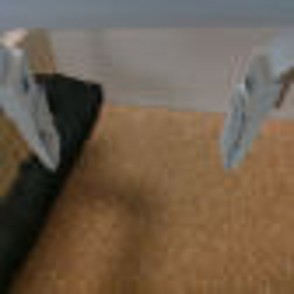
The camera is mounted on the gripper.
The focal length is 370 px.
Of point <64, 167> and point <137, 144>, point <137, 144> is lower.
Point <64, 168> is 15.2 cm above the table.
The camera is 33.5 cm above the table.
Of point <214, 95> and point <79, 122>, point <79, 122> is higher.
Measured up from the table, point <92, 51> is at 8.5 cm.
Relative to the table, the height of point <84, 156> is 0.0 cm.
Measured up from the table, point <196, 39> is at 10.6 cm.
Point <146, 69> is 6.1 cm above the table.
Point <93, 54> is 8.0 cm above the table.
